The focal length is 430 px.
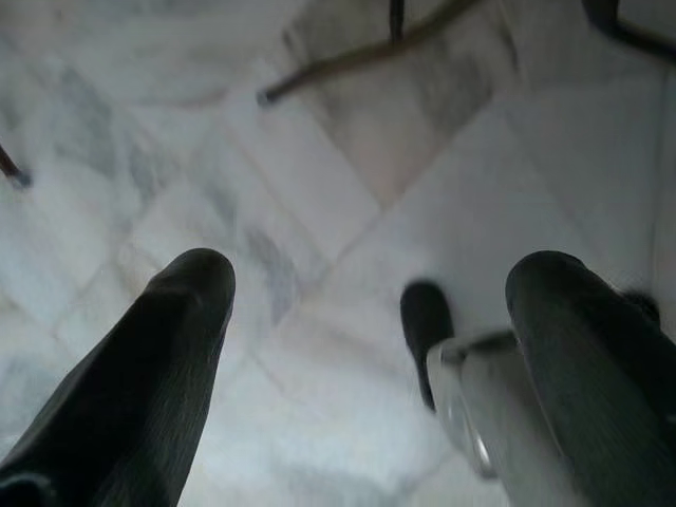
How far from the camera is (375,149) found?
650 mm

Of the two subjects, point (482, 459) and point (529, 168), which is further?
point (529, 168)

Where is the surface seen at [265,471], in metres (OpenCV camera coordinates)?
(-0.122, 0.342, 0.654)

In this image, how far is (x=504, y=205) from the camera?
0.629m

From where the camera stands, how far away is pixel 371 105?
0.652 meters

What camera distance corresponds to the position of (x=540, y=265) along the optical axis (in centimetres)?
9.5

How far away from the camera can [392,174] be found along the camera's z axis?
0.646m

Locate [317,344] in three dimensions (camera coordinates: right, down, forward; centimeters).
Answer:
(-4.2, 14.7, 65.2)

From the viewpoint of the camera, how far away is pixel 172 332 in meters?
0.069

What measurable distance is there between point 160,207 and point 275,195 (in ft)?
0.620

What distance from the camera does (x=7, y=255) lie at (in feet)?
2.339

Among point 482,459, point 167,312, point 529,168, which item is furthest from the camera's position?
point 529,168

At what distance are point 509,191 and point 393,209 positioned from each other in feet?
0.556

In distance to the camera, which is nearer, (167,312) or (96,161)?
(167,312)

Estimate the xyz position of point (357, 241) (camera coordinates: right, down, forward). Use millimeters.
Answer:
(19, -9, 649)

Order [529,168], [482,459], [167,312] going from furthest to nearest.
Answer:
[529,168]
[482,459]
[167,312]

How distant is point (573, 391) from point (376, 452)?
631 mm

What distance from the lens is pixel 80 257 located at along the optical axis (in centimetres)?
69.7

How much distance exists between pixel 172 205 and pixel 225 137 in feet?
0.445

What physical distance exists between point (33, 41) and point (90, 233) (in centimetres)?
40.7

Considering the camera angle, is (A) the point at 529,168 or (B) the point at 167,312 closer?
(B) the point at 167,312

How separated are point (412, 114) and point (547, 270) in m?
0.593

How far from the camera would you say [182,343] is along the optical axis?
6.9 centimetres
